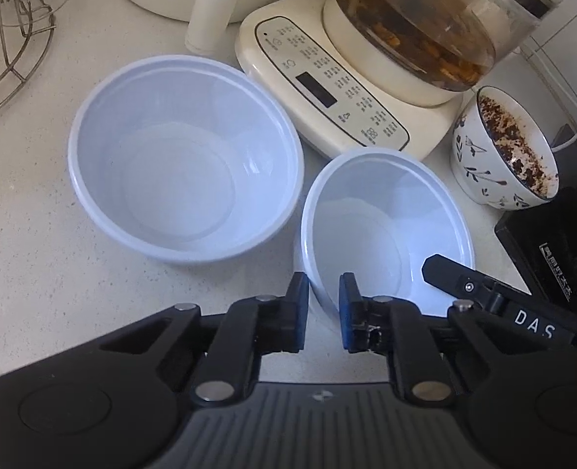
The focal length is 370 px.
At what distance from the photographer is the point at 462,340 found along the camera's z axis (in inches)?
3.21

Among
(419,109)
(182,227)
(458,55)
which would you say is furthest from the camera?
(419,109)

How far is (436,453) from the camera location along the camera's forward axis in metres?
0.045

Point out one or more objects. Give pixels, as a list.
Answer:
- pale speckled countertop (5, 232)

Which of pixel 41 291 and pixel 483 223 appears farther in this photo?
pixel 483 223

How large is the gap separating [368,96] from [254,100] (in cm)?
9.6

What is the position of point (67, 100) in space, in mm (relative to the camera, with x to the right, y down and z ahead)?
(-146, -81, 195)

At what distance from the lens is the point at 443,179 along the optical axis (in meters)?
0.306

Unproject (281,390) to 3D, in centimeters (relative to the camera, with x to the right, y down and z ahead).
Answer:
(-0.2, 2.9, 6.3)

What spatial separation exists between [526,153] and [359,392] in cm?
36.5

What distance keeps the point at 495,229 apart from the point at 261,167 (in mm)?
239

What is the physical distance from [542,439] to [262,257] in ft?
0.599

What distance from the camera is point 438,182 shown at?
214mm

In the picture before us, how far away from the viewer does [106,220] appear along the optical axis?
0.459 feet

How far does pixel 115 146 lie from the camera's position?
0.183 m

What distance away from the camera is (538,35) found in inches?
21.82

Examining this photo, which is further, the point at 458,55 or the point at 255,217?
the point at 458,55

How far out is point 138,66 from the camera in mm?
171
